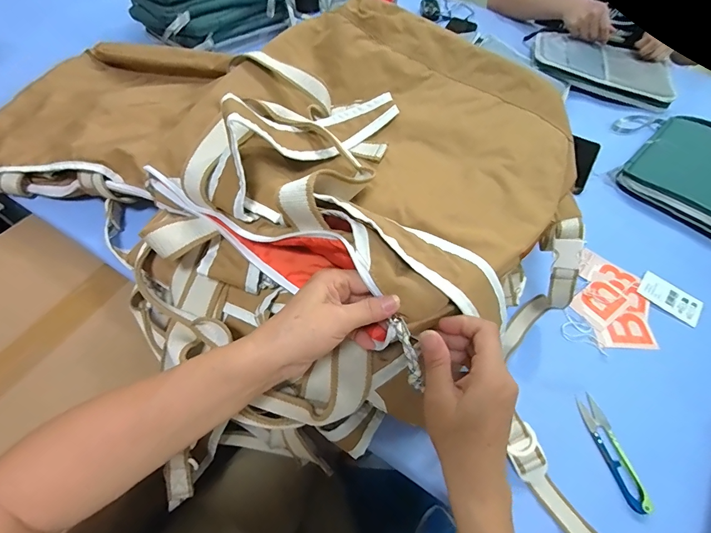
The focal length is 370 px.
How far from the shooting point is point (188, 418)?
26.6cm

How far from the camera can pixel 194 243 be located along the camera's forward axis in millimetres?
368

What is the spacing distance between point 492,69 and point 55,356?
0.657 m

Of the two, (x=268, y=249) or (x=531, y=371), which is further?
(x=531, y=371)

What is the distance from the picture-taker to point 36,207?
583 millimetres

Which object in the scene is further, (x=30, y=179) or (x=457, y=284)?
(x=30, y=179)

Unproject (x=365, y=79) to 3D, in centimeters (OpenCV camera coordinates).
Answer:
(1.2, -23.9, 48.0)

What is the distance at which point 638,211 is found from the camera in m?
0.662

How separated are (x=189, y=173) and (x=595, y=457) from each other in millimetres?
528

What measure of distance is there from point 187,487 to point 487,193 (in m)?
0.460

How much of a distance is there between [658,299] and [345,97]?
52.7 centimetres

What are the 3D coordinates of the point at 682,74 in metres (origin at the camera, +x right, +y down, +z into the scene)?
(0.844, -0.494, 0.966)

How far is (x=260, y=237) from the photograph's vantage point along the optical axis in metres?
0.351

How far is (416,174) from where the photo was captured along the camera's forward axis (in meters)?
0.409

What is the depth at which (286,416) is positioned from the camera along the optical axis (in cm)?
33.9

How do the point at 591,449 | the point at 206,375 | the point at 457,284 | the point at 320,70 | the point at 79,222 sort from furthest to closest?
the point at 79,222
the point at 320,70
the point at 591,449
the point at 457,284
the point at 206,375

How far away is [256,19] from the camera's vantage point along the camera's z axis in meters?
0.855

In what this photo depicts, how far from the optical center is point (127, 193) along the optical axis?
51.8 centimetres

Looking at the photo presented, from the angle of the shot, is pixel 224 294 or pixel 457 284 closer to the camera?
pixel 457 284

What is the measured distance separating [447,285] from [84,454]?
0.922ft

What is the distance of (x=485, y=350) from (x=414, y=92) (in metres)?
0.342

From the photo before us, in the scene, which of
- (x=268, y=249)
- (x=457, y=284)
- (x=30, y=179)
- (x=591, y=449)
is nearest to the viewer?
(x=457, y=284)

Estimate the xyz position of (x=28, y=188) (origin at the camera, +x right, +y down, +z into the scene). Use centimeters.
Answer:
(-48.9, -11.6, 56.0)
